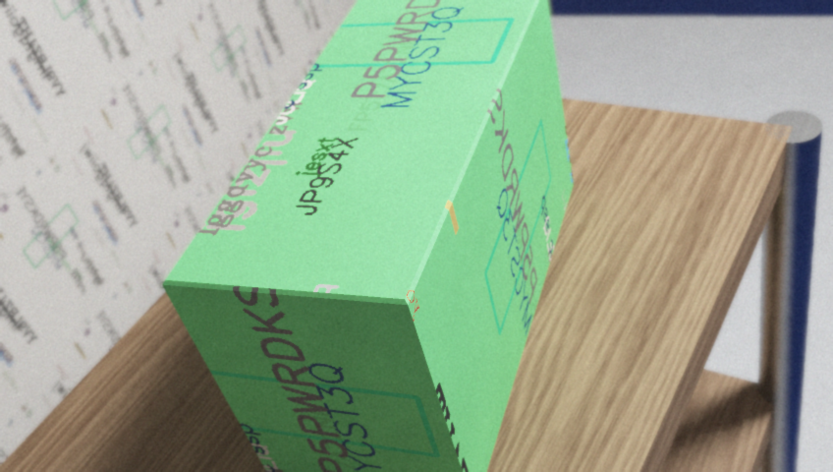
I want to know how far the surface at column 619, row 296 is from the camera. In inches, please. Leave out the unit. 10.8
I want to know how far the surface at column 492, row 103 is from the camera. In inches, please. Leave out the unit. 9.1
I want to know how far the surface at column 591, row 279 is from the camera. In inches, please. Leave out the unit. 11.1
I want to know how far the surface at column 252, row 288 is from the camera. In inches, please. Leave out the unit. 7.8
